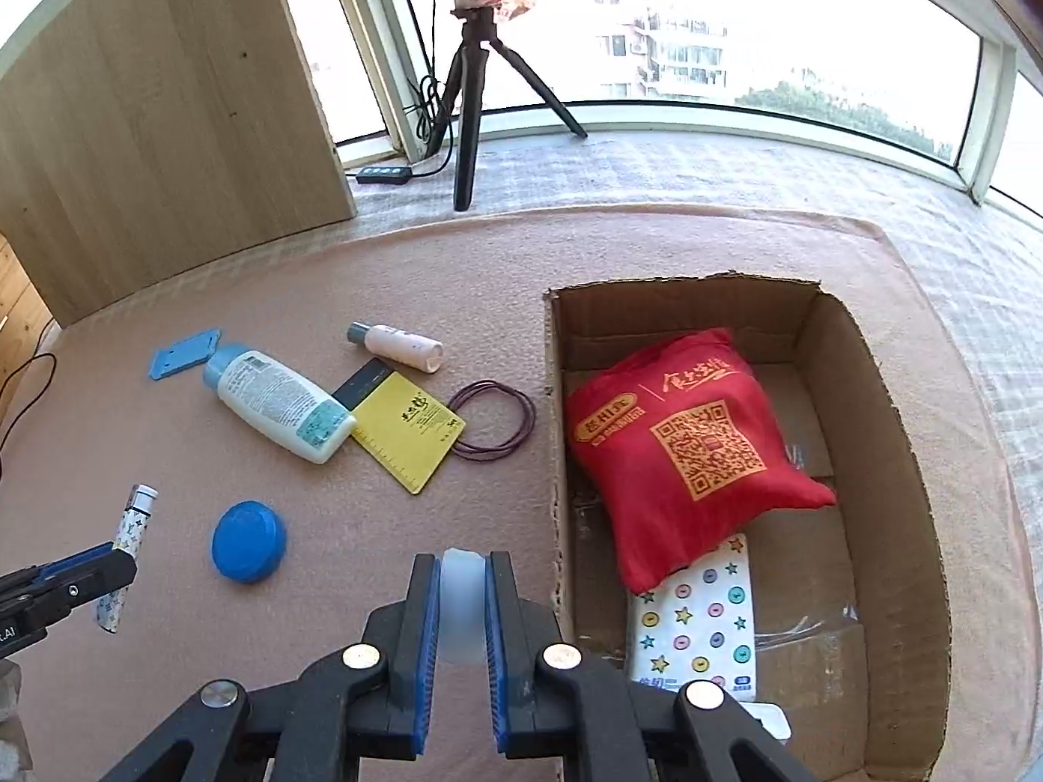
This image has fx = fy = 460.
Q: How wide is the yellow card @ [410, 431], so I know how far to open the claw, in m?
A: About 0.050m
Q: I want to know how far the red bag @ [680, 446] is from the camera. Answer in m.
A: About 0.161m
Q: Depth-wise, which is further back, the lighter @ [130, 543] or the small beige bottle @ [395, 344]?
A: The small beige bottle
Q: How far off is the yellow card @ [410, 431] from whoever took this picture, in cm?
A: About 26.8cm
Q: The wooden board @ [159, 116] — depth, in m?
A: About 0.303m
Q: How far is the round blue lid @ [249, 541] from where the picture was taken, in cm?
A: About 24.4cm
